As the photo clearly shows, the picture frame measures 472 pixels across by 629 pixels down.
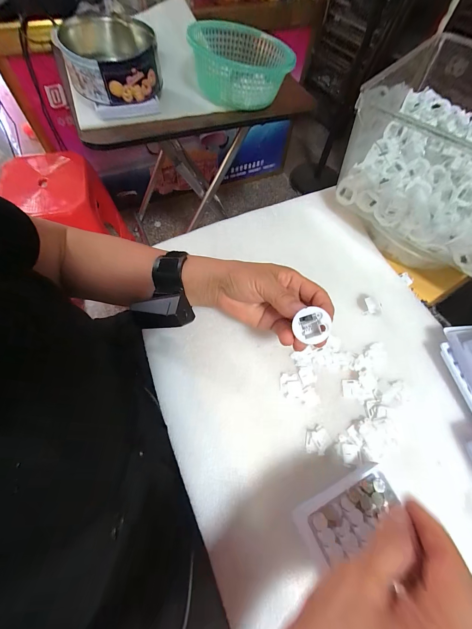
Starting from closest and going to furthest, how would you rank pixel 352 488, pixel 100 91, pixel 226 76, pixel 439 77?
pixel 352 488, pixel 439 77, pixel 100 91, pixel 226 76

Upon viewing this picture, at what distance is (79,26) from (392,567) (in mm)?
938

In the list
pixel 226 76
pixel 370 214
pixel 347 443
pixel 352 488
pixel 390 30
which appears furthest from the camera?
pixel 390 30

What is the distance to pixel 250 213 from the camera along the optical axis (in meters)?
0.39

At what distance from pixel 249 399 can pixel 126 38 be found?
85.7 centimetres

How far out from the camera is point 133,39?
1.993ft

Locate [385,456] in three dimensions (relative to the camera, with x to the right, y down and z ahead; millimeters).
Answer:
(157, 149, 272)

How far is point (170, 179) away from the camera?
138.3 cm

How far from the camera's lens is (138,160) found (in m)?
1.37

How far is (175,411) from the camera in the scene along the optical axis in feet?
0.95

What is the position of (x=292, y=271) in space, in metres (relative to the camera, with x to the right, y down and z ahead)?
(0.059, -0.045, 0.274)

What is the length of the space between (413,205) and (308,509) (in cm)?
37.3

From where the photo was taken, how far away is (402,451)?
27.5 cm

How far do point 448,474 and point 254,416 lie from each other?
0.683 feet

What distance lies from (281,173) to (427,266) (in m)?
1.39

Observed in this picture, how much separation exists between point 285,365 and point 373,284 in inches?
7.22

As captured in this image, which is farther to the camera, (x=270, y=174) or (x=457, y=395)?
(x=270, y=174)

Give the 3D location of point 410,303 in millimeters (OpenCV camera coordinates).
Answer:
(248, -15, 370)

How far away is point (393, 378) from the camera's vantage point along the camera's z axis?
314 mm

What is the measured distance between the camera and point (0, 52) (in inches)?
31.65

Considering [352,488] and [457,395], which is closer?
[352,488]

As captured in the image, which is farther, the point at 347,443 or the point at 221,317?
the point at 221,317

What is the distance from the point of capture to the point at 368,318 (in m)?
0.35
